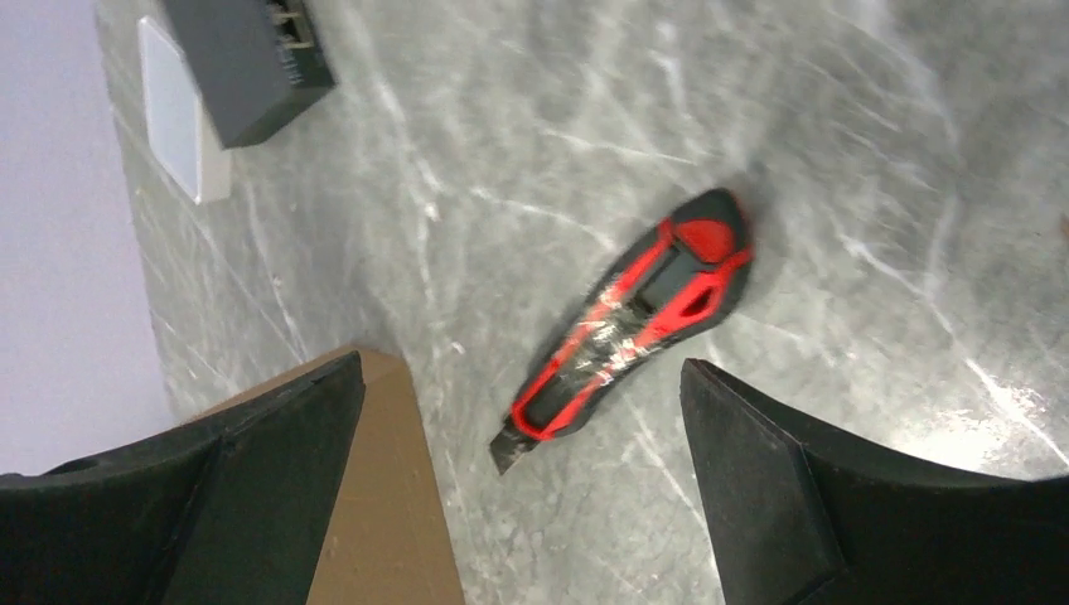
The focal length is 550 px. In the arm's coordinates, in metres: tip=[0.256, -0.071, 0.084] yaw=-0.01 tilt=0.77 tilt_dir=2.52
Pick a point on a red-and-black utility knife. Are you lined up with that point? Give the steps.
Red-and-black utility knife: at (670, 289)
Spot straight below the gripper: (639, 292)
Gap right in the picture ≈ 0.011 m
Gap up in the picture ≈ 0.004 m
Picture right, in the arm's axes = (cos(yaw), sin(yaw)) = (cos(-0.01), sin(-0.01)) = (1.000, -0.010)
Picture up, in the arm's axes = (-sin(yaw), cos(yaw)) = (0.010, 1.000)
Move = gap right * picture right + gap up * picture up = 0.011 * (1.000, -0.010) + 0.004 * (0.010, 1.000) = (0.011, 0.004) m
New position = tip + move = (0.256, -0.071) + (0.011, 0.004) = (0.267, -0.067) m
Distance to move = sqrt(0.011^2 + 0.004^2) = 0.012 m
Lined up (within 0.02 m)? 0.012 < 0.02, so yes
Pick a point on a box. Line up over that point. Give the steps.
Box: at (387, 564)
Spot straight below the gripper: (639, 292)
Gap right in the picture ≈ -0.136 m
Gap up in the picture ≈ -0.210 m
Picture right, in the arm's axes = (cos(yaw), sin(yaw)) = (cos(-0.01), sin(-0.01)) = (1.000, -0.010)
Picture up, in the arm's axes = (-sin(yaw), cos(yaw)) = (0.010, 1.000)
Move = gap right * picture right + gap up * picture up = -0.136 * (1.000, -0.010) + (-0.210) * (0.010, 1.000) = (-0.138, -0.209) m
New position = tip + move = (0.256, -0.071) + (-0.138, -0.209) = (0.118, -0.280) m
Distance to move = sqrt((-0.138)^2 + (-0.209)^2) = 0.250 m
Lined up before moving (within 0.02 m)? 0.250 >= 0.02, so no
